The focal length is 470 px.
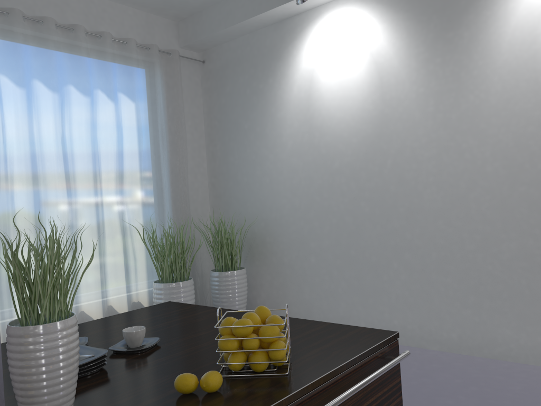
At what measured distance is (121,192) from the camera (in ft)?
15.3

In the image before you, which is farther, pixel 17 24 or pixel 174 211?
pixel 174 211

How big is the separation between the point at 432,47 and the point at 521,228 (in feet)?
5.26

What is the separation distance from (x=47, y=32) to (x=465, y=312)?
4.30 m

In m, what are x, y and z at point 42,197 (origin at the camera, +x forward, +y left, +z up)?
(4.11, 2.00, 0.04)

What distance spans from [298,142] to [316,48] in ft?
3.05

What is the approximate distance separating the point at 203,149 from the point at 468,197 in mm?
3118

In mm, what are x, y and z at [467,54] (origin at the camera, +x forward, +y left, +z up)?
(3674, -1547, 1162)

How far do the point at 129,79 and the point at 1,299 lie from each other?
2395 mm

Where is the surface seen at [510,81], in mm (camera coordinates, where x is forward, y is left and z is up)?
(3490, -1785, 907)

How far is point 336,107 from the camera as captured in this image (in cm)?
447

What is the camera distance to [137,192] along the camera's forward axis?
189 inches

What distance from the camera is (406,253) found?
4076mm

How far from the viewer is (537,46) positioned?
3.36 meters

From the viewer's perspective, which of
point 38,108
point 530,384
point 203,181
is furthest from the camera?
point 203,181

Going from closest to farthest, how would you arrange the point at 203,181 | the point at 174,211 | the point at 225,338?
the point at 225,338
the point at 174,211
the point at 203,181

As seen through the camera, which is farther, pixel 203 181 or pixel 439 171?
pixel 203 181

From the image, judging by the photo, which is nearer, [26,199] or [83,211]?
[26,199]

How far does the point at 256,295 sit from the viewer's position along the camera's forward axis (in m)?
5.24

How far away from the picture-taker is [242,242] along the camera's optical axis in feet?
16.4

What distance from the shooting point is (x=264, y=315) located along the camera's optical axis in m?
1.42

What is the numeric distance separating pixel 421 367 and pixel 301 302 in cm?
152

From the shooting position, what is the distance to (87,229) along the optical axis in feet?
14.4
